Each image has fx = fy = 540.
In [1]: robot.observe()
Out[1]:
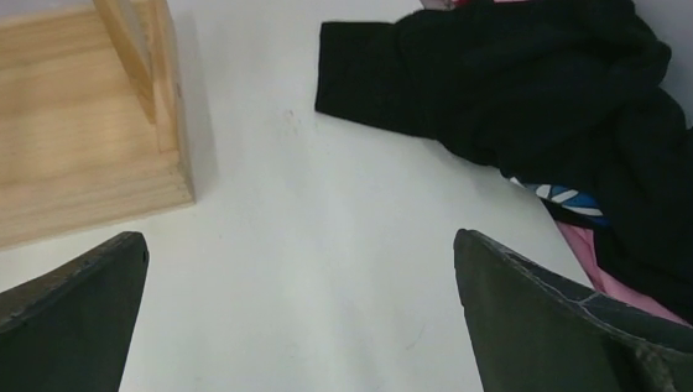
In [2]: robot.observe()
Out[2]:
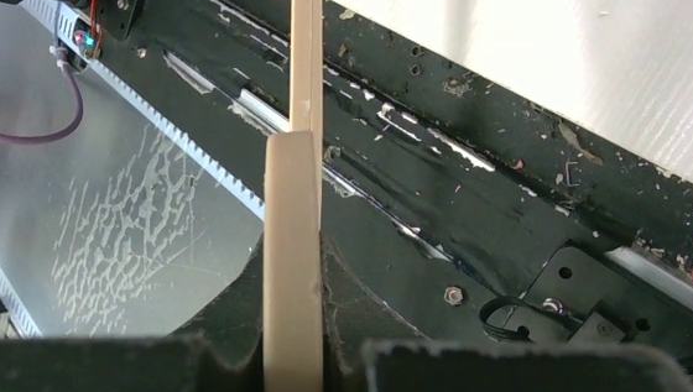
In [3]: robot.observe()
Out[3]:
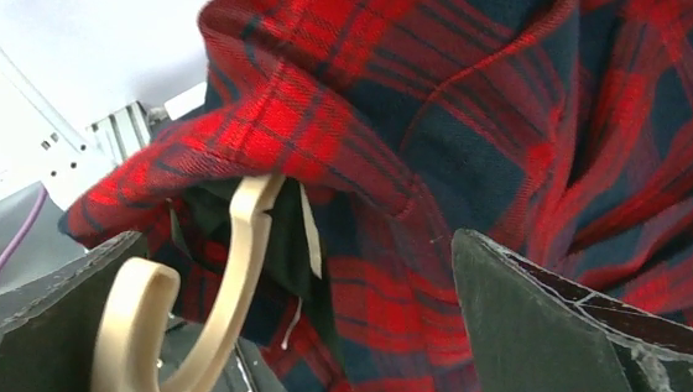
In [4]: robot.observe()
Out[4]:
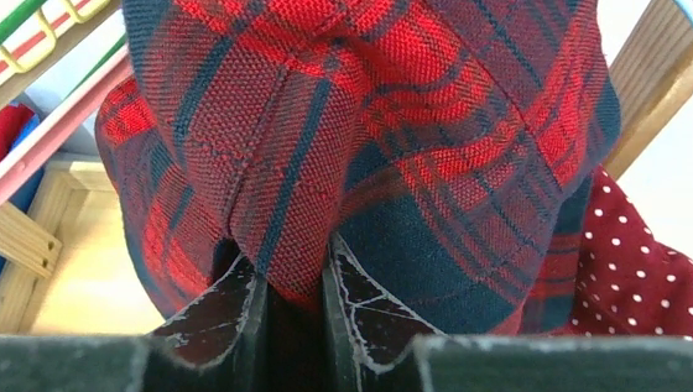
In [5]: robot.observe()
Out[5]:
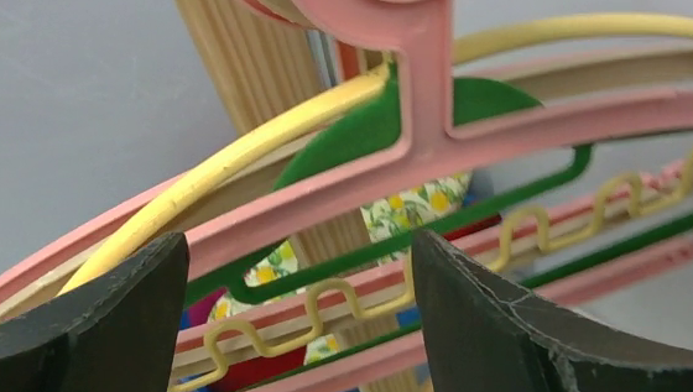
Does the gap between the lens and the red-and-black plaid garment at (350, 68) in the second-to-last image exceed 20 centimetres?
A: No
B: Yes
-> A
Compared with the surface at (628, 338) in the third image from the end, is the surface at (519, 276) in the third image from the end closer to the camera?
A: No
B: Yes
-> A
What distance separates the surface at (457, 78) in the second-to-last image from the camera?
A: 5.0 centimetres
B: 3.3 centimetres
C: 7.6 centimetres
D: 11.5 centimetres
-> D
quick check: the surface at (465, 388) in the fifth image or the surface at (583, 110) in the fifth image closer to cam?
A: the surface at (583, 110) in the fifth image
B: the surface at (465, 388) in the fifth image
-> B
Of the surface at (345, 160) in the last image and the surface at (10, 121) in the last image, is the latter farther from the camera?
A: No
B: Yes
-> B
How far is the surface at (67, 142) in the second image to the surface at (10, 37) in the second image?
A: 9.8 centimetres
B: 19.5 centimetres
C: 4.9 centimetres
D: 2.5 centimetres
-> B
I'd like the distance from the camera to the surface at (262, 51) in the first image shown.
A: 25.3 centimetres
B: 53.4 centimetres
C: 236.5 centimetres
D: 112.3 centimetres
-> B
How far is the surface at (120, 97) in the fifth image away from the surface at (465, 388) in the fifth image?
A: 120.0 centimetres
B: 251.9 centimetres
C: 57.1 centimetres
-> C
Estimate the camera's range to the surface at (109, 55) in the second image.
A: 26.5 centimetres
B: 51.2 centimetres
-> B
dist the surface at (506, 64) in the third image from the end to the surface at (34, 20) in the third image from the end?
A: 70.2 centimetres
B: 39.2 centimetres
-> A
